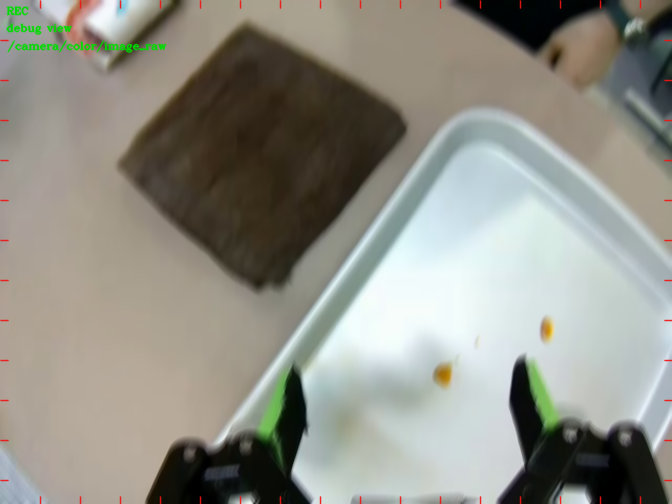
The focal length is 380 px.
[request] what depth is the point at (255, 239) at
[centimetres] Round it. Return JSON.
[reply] {"estimate_cm": 24}
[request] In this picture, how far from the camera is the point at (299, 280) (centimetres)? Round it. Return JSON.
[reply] {"estimate_cm": 25}
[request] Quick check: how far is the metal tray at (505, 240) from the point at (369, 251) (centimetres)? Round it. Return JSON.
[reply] {"estimate_cm": 10}
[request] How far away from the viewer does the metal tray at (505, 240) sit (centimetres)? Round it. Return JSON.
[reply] {"estimate_cm": 25}
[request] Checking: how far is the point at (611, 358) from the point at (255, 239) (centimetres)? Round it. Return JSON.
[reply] {"estimate_cm": 28}
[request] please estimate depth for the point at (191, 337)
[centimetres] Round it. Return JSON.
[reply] {"estimate_cm": 25}
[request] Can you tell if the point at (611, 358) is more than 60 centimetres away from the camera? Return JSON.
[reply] {"estimate": false}
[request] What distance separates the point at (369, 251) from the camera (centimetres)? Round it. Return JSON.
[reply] {"estimate_cm": 23}
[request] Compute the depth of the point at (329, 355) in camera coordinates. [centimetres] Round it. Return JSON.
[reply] {"estimate_cm": 24}
